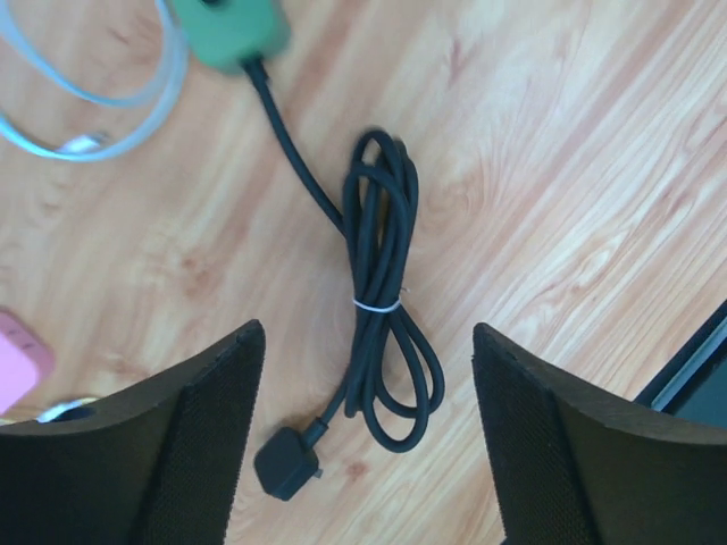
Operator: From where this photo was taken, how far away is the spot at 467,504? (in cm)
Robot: About 30.3 centimeters from the camera.
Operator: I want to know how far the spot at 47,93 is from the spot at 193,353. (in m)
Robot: Straight line: 0.176 meters.
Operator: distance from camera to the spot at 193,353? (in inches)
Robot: Maybe 11.4 inches.
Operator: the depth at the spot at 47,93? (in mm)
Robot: Roughly 254 millimeters.
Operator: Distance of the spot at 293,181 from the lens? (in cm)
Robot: About 25.6 centimeters from the camera.
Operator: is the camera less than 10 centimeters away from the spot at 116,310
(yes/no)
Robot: No
